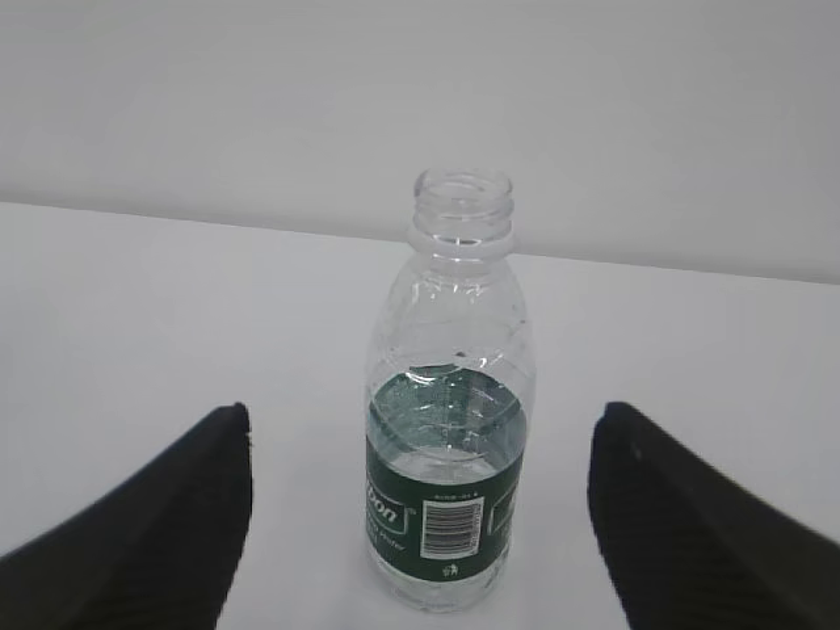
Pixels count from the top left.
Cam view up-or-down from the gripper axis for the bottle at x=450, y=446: down
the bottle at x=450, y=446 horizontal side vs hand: right
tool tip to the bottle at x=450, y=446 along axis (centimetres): 7.0
